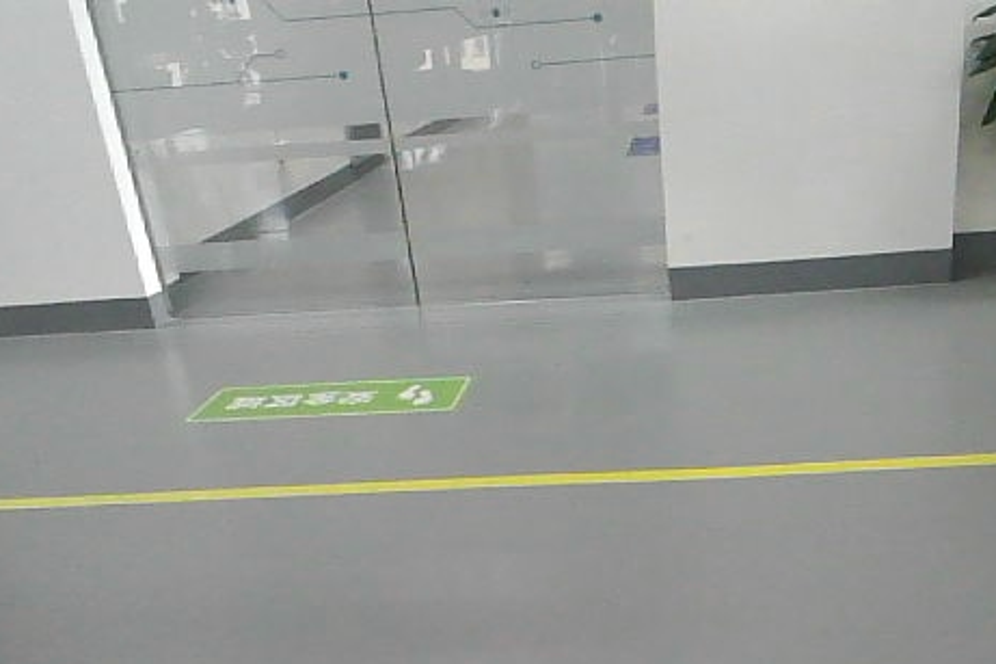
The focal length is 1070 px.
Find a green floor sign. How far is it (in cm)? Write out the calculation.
Position in the image: (385, 394)
Endpoints: (203, 406), (462, 393)
Size in pixels = √((462 − 203)² + (406 − 393)²) = 259 px
Actual size ≈ 72.4 cm
Distance = focal length × actual size / size in pixels = 1070 × 72.4 / 259 = 299.1 cm
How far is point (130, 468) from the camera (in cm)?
260.3
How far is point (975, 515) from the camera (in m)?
2.04
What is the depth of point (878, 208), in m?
3.46
